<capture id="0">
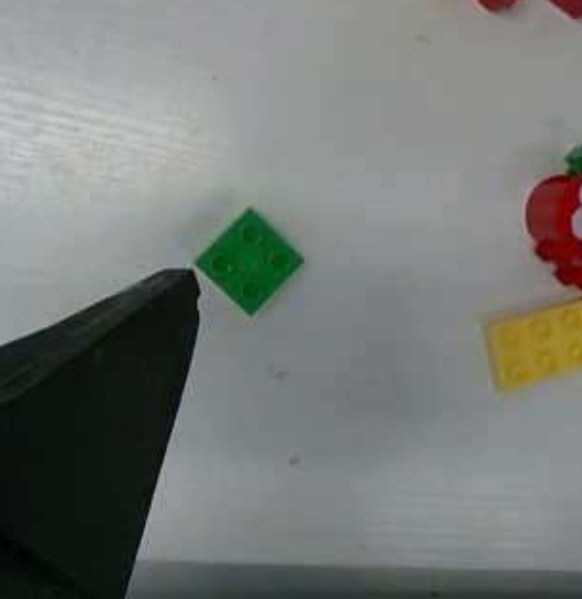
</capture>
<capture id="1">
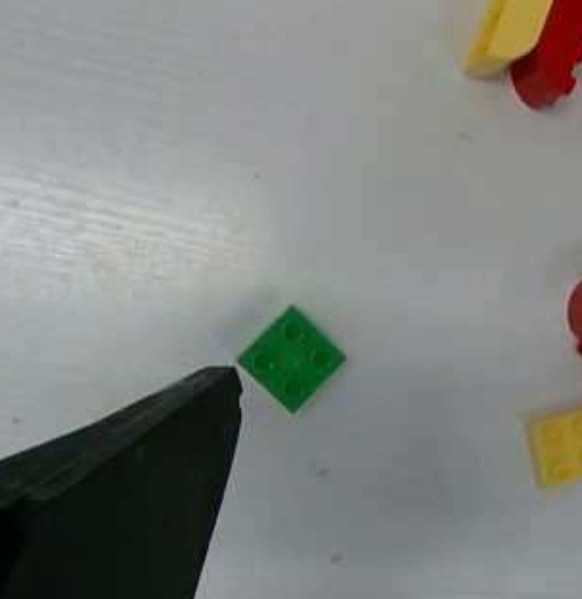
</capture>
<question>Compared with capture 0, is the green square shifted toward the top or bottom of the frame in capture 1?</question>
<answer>bottom</answer>
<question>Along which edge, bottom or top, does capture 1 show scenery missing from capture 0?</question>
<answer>top</answer>
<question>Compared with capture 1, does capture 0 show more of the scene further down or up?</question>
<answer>down</answer>
